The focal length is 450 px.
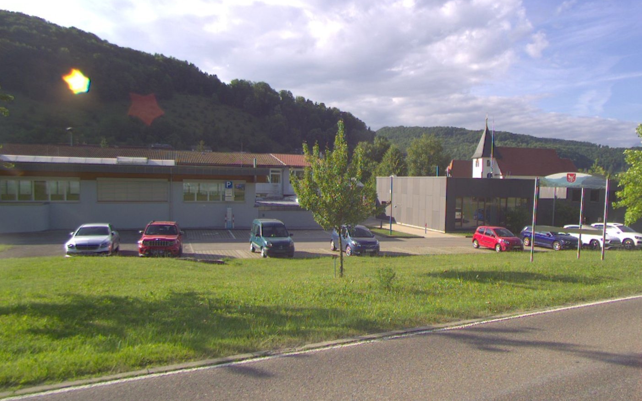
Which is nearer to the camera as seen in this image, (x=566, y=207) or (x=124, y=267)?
(x=124, y=267)

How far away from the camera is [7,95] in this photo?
10178 mm

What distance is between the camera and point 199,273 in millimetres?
13640

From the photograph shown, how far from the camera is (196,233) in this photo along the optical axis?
32.6 metres

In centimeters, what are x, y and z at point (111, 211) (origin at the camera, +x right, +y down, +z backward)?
(-1571, 84, -3467)

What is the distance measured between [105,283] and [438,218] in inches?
1379

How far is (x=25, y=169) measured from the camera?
32.8 meters

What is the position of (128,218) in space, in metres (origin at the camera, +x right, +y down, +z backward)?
(-14.62, 1.34, -35.06)

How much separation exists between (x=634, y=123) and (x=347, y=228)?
19812 millimetres

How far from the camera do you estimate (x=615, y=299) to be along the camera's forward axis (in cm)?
718

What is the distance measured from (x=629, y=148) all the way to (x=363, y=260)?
16.0 m

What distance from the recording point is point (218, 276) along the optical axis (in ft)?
43.1

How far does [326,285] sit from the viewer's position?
33.0 ft

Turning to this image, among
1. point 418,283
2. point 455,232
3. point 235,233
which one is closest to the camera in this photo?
point 418,283

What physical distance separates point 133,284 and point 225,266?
6529 mm

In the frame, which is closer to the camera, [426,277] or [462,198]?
[426,277]

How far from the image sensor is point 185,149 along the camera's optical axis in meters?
59.2

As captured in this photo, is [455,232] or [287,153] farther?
[287,153]

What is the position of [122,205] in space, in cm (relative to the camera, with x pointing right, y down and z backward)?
(-1502, 41, -3488)

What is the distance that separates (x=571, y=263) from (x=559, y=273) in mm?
2698

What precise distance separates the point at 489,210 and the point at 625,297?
37.7 m

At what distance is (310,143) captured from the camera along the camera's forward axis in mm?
14074

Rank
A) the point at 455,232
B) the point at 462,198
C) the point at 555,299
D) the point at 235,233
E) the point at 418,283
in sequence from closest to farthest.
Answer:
the point at 555,299, the point at 418,283, the point at 235,233, the point at 455,232, the point at 462,198
